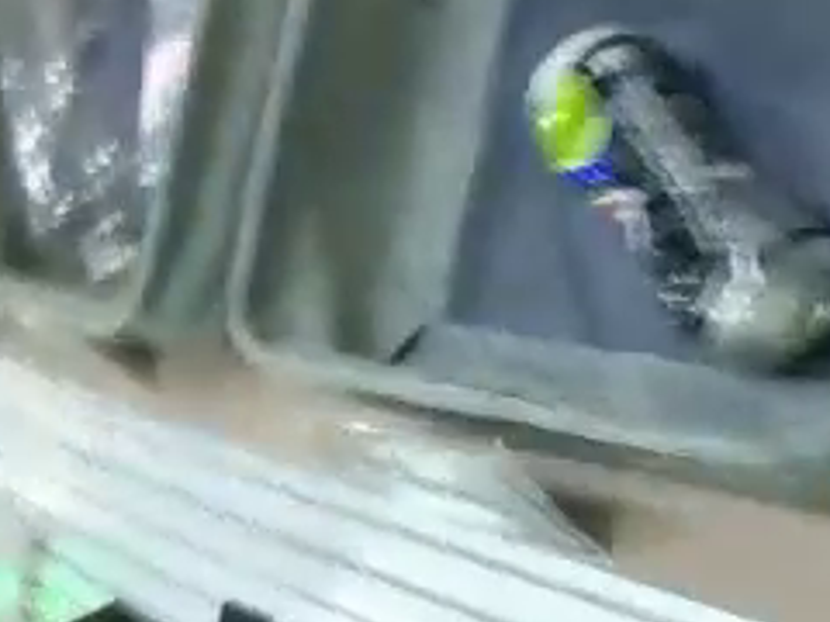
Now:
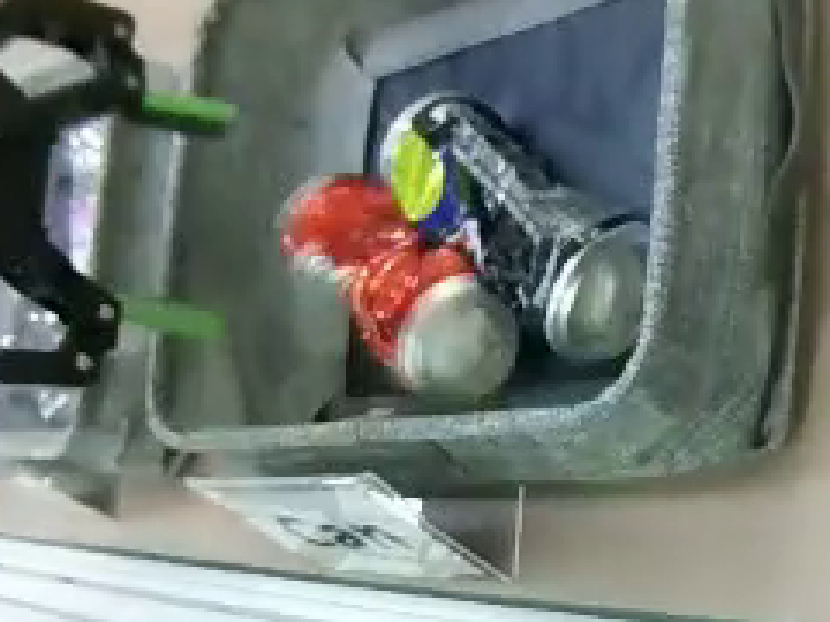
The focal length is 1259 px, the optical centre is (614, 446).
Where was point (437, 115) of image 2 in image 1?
[609, 59]
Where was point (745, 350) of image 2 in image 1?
out of view
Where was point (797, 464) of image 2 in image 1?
out of view
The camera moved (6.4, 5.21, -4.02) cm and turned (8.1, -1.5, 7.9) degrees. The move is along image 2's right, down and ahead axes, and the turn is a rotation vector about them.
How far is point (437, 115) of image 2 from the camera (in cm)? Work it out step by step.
In image 1: (609, 59)
Lens distortion: too large to triangulate
Depth by eye ~ 47.4 cm
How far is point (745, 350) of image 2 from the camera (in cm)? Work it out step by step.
In image 1: out of view, so can't triangulate
Depth by eye ~ 39.3 cm
